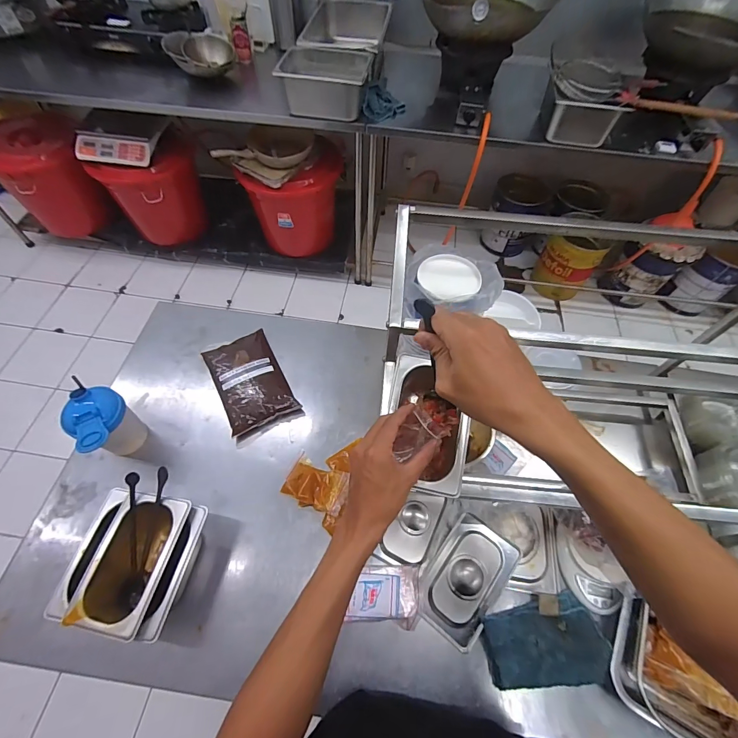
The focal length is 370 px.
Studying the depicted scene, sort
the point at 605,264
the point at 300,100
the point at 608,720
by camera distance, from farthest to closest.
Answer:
the point at 605,264, the point at 300,100, the point at 608,720

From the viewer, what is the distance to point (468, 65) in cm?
148.0

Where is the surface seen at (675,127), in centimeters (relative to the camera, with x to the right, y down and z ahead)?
(113.1, -89.3, 137.9)

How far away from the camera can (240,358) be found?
0.789 meters

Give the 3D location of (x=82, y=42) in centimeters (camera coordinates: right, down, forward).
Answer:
(-121.5, -138.4, 158.1)

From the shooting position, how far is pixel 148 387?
30.78 inches

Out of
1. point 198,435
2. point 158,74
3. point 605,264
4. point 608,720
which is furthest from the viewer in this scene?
point 605,264

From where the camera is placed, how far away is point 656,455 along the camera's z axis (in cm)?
76.8

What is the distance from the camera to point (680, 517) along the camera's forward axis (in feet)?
0.932

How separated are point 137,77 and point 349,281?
128.4 centimetres

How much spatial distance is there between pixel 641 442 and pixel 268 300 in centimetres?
172.6

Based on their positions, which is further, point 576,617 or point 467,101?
point 467,101

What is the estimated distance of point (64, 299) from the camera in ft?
6.346

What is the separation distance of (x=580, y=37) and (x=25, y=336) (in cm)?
275.2

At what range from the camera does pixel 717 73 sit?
57.19 inches

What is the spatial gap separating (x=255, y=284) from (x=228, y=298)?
0.164 m

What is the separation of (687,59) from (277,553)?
7.316 ft

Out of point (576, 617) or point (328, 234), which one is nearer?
point (576, 617)

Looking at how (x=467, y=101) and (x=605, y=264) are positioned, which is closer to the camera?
(x=467, y=101)

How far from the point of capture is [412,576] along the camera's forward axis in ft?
1.987

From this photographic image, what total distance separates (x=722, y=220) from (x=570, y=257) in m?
0.973

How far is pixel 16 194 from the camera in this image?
1734 millimetres

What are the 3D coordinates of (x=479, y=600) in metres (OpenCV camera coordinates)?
(0.177, 0.369, 0.595)
